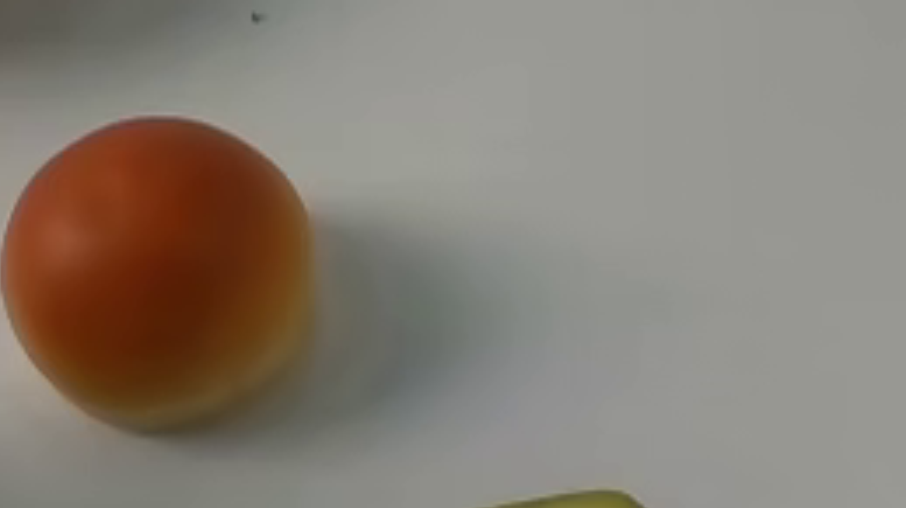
(1) the orange-red fruit at (159,239), width
(in cm) Leave out the unit.
Solution: 6.1
(2) how far away is the orange-red fruit at (159,239) from the camera in this shot
(in cm) Leave out the unit.
Solution: 42.2
